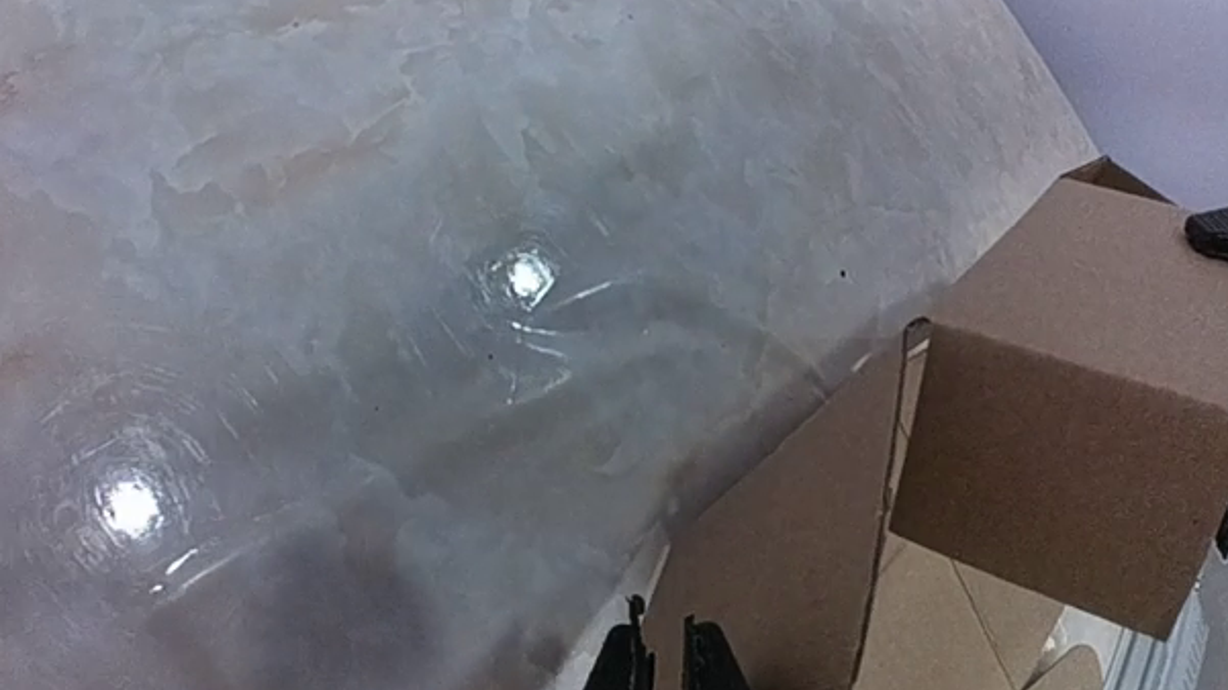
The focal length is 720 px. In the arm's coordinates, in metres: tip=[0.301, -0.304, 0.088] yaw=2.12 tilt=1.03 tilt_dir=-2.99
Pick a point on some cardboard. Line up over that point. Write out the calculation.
Cardboard: at (1088, 409)
Going straight down, the gripper lands at: (482, 637)
Offset right in the image: about 0.048 m
Offset up in the image: about 0.029 m
Image right, in the arm's axes = (cos(yaw), sin(yaw)) = (cos(2.12), sin(2.12)) = (-0.522, 0.853)
Image up, in the arm's axes = (-sin(yaw), cos(yaw)) = (-0.853, -0.522)
Move = offset right * image right + offset up * image up = 0.048 * (-0.522, 0.853) + 0.029 * (-0.853, -0.522) = (-0.050, 0.026) m
New position = tip + move = (0.301, -0.304) + (-0.050, 0.026) = (0.251, -0.278) m
Length of the move = sqrt((-0.050)^2 + 0.026^2) = 0.056 m
Lined up before moving (within 0.02 m)? 0.056 >= 0.02, so no
